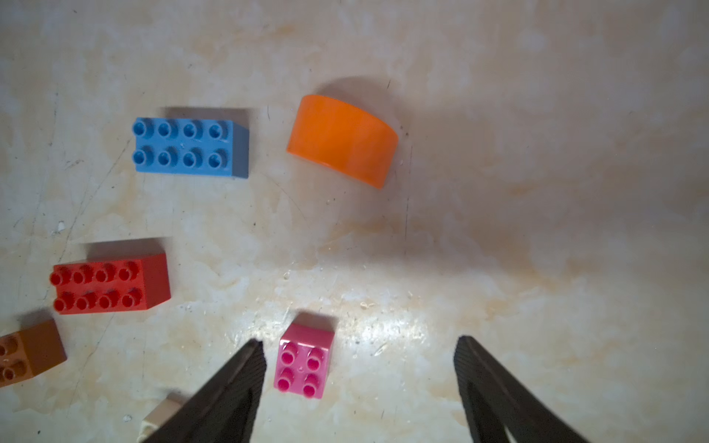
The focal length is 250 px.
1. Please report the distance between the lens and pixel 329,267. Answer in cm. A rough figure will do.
18 cm.
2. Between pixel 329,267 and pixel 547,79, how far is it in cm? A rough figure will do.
18 cm.
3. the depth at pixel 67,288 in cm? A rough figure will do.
17 cm.
